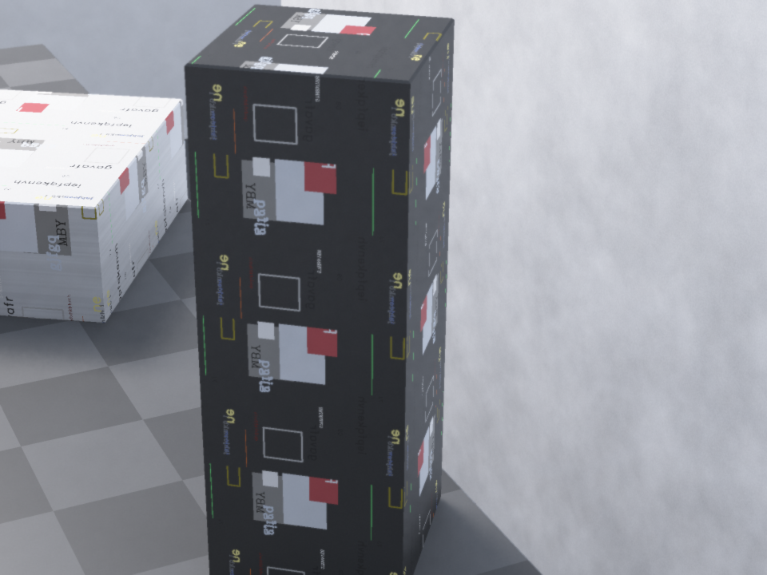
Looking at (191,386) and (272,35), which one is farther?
(191,386)

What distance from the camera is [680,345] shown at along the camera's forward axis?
2.702 ft

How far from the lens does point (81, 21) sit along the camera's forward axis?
10.921 feet

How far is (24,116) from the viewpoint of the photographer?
2.763ft

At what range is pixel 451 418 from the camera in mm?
1106

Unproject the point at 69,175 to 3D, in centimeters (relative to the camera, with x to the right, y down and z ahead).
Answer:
(-15.6, -5.6, 76.5)

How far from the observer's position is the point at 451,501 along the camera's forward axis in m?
0.616

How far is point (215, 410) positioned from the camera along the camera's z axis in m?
0.536

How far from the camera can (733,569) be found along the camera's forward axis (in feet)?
2.678

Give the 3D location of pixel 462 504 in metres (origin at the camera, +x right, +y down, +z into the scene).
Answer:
(0.032, 0.086, 0.614)

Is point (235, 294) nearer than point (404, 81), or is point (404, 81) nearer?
point (404, 81)

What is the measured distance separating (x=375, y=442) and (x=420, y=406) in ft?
0.094

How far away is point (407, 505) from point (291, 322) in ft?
0.267

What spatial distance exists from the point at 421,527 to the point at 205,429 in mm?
94

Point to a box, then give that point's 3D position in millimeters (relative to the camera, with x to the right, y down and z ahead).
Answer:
[321,286], at (-20, 0, 505)

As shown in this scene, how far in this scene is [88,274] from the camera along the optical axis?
744mm

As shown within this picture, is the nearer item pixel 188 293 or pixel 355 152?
pixel 355 152

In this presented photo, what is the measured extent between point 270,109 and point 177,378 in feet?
0.820
